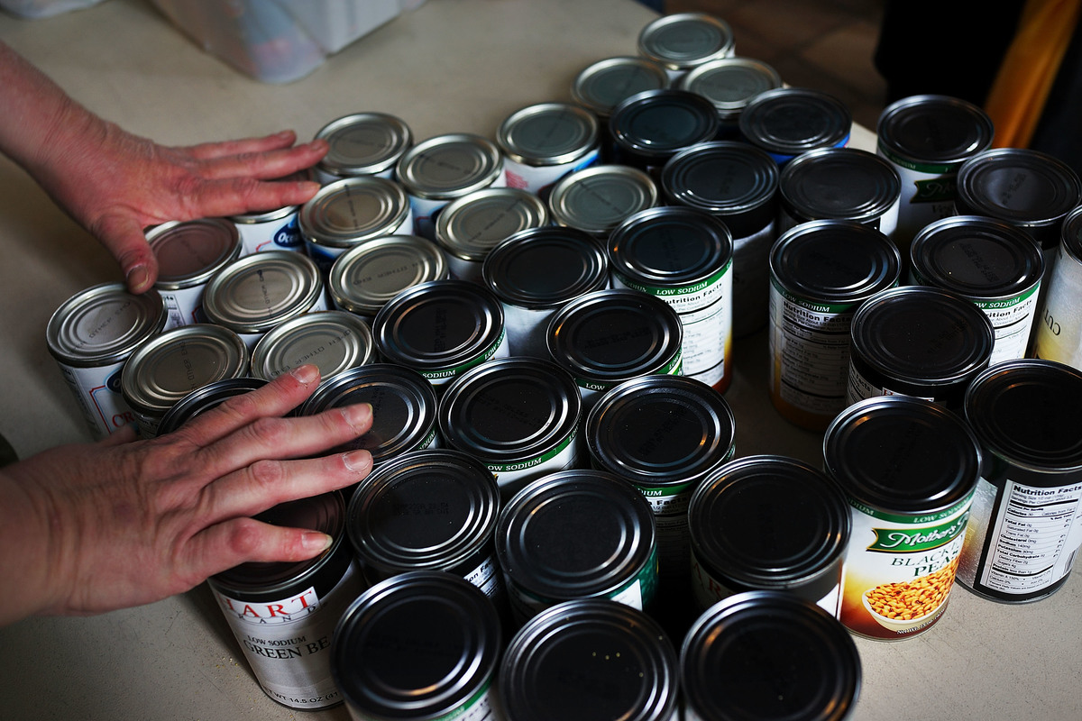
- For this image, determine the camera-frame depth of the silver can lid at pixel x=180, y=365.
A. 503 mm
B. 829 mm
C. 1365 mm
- B. 829 mm
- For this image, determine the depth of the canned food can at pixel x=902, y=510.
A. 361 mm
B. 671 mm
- B. 671 mm
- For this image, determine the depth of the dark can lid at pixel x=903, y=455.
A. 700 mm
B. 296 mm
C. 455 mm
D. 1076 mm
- A. 700 mm
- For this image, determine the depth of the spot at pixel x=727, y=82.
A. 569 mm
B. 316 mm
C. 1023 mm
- C. 1023 mm
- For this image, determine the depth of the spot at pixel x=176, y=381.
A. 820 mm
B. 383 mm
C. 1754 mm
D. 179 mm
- A. 820 mm
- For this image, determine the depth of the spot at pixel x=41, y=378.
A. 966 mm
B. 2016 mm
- A. 966 mm
